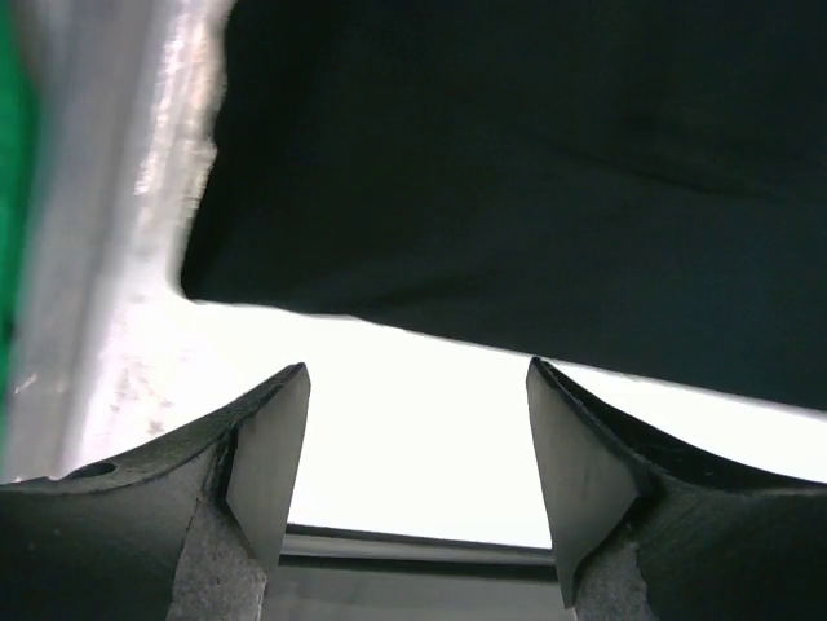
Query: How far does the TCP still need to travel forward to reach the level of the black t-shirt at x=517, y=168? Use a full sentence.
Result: Only counting the approach direction, the black t-shirt at x=517, y=168 is forward of the fingertip plane by 2.6 in.
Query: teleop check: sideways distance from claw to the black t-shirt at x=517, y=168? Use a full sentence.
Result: Seen from the wrist camera, the black t-shirt at x=517, y=168 is offset from the fingertips by 1.4 in right.
